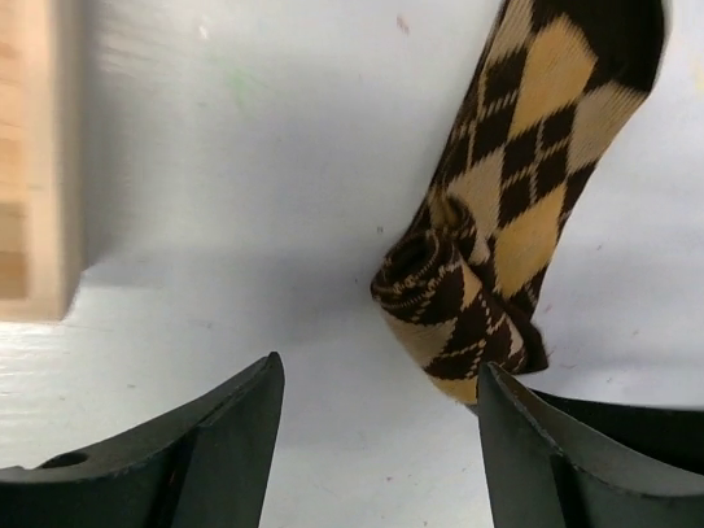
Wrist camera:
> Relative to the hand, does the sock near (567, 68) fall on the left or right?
right
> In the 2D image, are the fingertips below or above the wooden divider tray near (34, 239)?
below
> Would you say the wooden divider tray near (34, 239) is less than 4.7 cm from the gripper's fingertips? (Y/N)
N
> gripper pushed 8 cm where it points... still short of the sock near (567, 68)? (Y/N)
Y
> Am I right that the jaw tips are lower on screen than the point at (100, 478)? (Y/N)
N
